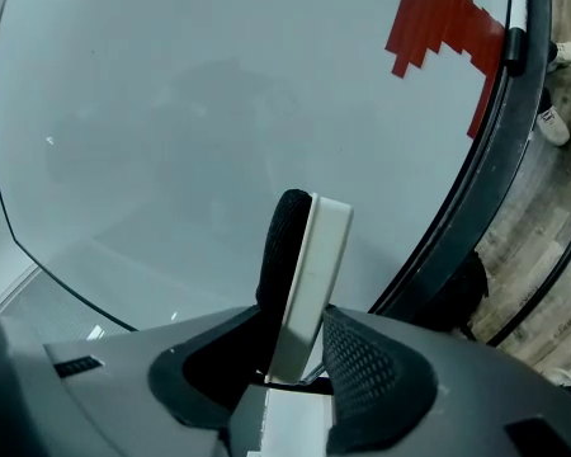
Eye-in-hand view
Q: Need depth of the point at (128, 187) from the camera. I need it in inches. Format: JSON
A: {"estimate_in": 5.8}
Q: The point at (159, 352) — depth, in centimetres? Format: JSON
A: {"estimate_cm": 5.4}
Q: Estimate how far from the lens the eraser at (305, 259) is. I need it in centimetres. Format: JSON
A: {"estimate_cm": 9.7}
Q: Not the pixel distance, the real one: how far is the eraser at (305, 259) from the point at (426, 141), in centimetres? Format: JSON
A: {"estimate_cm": 11.4}
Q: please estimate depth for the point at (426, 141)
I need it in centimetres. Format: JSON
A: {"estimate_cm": 10.5}
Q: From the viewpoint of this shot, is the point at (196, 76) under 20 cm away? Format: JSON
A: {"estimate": true}
